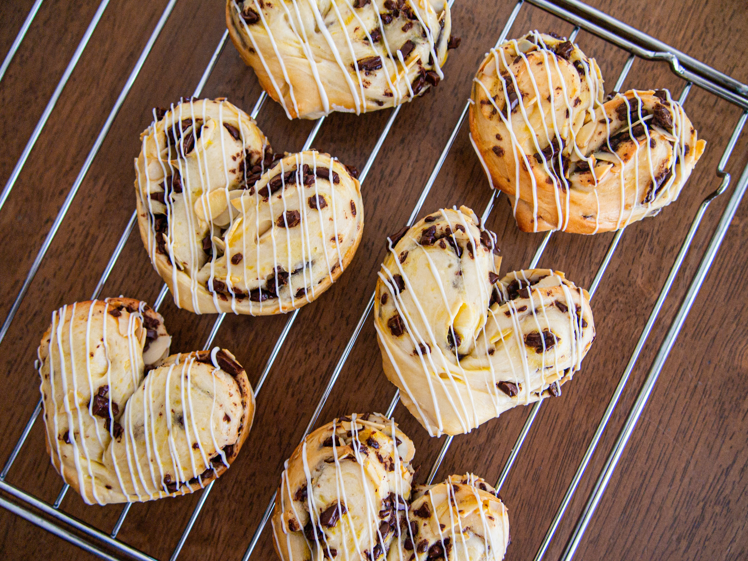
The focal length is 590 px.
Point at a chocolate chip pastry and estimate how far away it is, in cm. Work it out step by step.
Location: (575, 140)
Endpoints: (474, 86), (678, 191)
Size in pixels = √((678 - 474)² + (191 - 86)²) = 229 px
True size ≈ 9.8 cm
Depth = focal length × true size / size in pixels = 590 × 9.8 / 229 = 25.2 cm
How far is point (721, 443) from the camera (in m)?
0.276
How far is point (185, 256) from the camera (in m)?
0.248
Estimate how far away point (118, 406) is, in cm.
24.7
